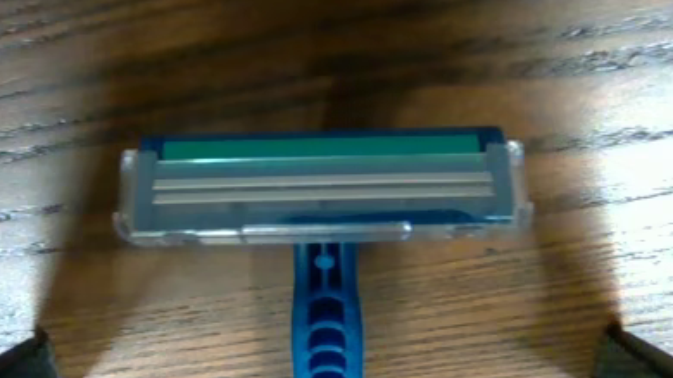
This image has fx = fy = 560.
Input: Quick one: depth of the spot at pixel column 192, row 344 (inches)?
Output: around 3.8 in
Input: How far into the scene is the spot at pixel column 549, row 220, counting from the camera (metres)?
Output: around 0.083 m
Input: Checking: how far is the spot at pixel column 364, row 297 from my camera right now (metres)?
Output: around 0.091 m
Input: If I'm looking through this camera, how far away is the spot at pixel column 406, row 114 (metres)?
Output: around 0.074 m
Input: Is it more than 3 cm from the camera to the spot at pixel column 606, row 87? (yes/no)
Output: yes
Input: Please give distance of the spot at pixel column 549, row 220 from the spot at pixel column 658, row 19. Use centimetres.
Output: around 3.1 cm
